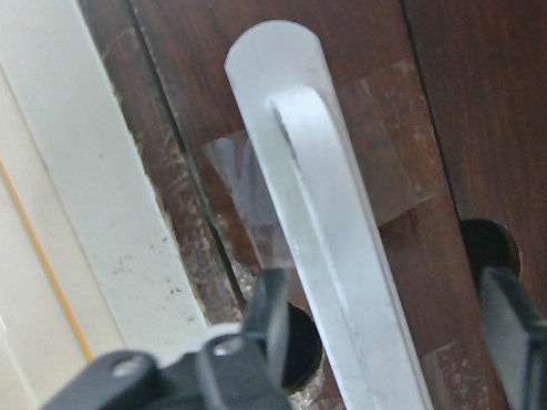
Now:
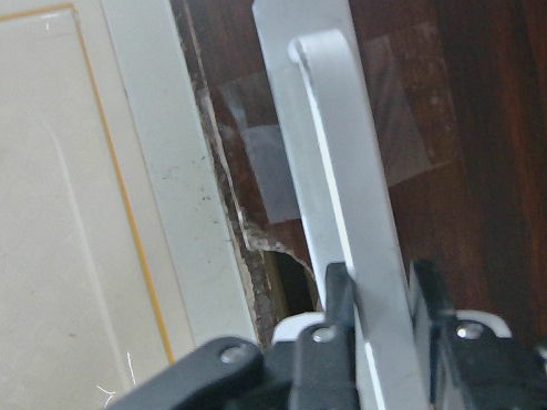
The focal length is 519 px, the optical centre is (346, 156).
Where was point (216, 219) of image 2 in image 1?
[191, 315]
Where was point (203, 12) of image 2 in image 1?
[141, 43]
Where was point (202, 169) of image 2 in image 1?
[165, 255]
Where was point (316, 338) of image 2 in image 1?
on the gripper
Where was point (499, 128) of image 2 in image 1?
out of view
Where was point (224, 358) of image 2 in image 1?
on the gripper
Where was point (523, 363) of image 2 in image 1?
on the gripper
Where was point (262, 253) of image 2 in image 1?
hidden
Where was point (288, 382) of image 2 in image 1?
on the gripper
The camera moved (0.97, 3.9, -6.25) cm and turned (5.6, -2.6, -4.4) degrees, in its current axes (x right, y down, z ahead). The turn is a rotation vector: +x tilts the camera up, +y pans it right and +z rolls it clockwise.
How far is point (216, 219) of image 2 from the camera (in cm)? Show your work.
Match in image 1: (191, 315)
Lens distortion: small
Corrected for the turn = (191, 315) rotated by (-5.6, 2.6, 4.4) degrees = (198, 358)
Shift in y = 358 − 219 = 139 px
Pixels from centre = 358 − 156 = 202 px
Depth = (focal length × move down − pixels from centre × move ahead) ÷ shift = (519 × 3.9 − 202 × (-6.25)) ÷ 139 = (2024.1 − (-1262.5)) ÷ 139 = 3286.6 ÷ 139 = 23.6 cm
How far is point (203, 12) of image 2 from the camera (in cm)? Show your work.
Match in image 1: (141, 43)
Lens distortion: small
Corrected for the turn = (141, 43) rotated by (-5.6, 2.6, 4.4) degrees = (178, 83)
Shift in y = 83 − 12 = 71 px
Pixels from centre = 83 − 156 = -73 px
Depth = (focal length × move down − pixels from centre × move ahead) ÷ shift = (519 × 3.9 − (-73) × (-6.25)) ÷ 71 = (2024.1 − 456.25) ÷ 71 = 1567.85 ÷ 71 = 22.1 cm
